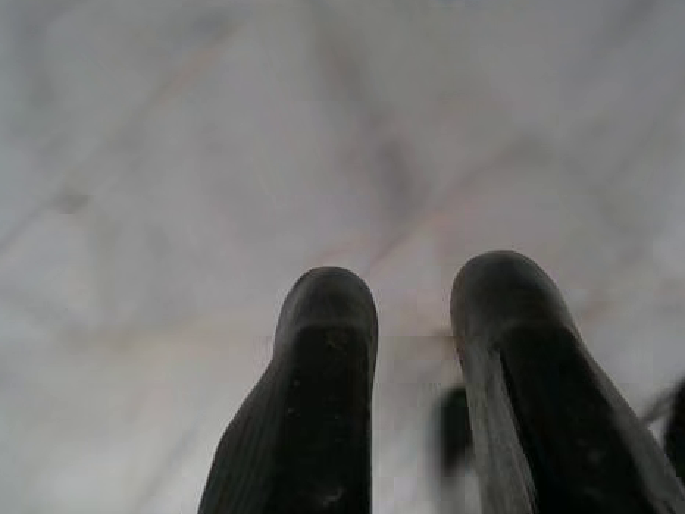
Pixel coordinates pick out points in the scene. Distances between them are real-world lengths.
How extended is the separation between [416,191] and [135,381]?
36.3 centimetres

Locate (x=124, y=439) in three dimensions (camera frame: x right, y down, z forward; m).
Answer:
(-0.232, 0.195, 0.644)

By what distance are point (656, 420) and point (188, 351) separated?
49.9cm

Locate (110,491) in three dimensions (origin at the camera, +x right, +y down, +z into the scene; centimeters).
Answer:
(-24.5, 24.9, 64.0)

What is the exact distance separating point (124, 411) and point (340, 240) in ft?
0.968

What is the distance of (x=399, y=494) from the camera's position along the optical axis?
23.88 inches

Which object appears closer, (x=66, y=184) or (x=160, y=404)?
(x=160, y=404)

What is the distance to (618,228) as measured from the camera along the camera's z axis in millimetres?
624

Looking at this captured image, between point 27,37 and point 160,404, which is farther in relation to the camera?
point 27,37

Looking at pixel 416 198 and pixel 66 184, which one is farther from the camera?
pixel 66 184

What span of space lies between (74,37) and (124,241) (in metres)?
0.331

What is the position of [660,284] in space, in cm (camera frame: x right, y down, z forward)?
(33.8, 2.9, 61.3)

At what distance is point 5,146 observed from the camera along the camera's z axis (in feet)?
2.610

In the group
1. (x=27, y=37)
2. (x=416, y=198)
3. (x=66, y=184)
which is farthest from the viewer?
(x=27, y=37)

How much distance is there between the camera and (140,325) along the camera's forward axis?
654 millimetres

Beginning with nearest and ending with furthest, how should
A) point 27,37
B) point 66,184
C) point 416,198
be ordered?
point 416,198 < point 66,184 < point 27,37

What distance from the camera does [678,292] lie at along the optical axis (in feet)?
2.003

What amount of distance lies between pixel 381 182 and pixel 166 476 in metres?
0.387

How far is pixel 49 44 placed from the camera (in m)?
0.824

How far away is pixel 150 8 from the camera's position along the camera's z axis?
79.7 cm

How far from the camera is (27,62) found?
82.6 cm

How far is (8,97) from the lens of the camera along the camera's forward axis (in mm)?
819

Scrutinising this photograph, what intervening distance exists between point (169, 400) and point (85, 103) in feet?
1.328
